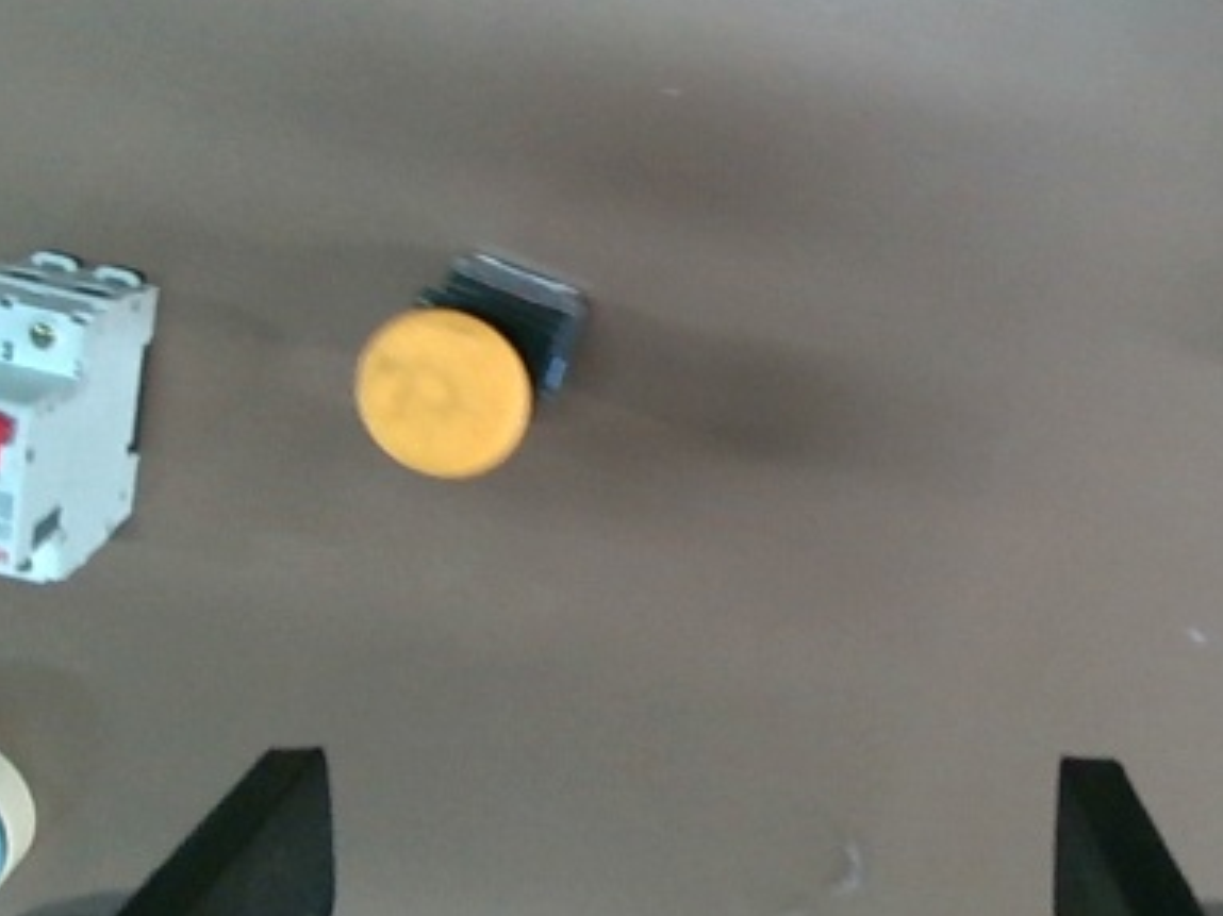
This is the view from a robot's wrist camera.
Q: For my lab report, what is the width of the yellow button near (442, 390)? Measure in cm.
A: 3.9cm.
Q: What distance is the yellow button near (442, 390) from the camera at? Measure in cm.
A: 27.8cm.
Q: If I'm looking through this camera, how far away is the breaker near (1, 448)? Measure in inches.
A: 11.4in.
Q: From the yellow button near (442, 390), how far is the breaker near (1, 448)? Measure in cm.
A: 10.9cm.
